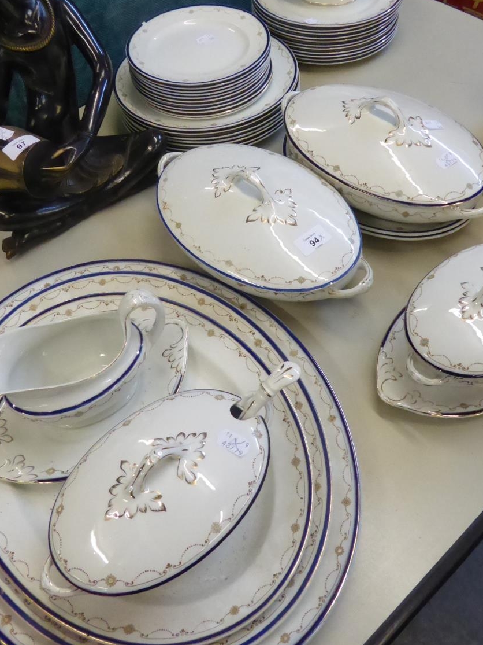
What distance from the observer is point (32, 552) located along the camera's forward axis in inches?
19.3

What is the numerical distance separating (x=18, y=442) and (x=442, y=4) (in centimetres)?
101

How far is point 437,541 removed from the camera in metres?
0.52

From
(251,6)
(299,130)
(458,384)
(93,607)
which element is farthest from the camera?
(251,6)

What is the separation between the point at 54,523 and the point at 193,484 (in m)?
0.11

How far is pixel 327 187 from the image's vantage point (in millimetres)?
621

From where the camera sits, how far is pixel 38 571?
480 millimetres

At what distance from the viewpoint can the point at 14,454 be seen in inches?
20.6

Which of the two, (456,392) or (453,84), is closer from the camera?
(456,392)

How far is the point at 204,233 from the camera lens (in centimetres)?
60

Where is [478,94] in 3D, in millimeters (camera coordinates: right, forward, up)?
(361, 860, 348)

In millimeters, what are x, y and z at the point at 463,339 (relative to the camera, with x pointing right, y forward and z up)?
(199, 519, -15)

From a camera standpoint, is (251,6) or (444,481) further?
(251,6)

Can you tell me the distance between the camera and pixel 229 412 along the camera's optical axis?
1.50 feet

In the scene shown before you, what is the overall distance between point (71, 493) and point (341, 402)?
279mm

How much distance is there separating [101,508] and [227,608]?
132mm

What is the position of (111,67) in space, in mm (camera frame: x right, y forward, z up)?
(-164, 722, 322)

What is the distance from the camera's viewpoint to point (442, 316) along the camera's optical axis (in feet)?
1.75

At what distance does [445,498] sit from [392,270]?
0.27m

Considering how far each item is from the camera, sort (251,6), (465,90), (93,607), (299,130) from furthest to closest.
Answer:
(251,6) > (465,90) > (299,130) > (93,607)

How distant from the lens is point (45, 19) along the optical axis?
66 centimetres

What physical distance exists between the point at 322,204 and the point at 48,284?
305mm

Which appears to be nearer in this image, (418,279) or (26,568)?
(26,568)
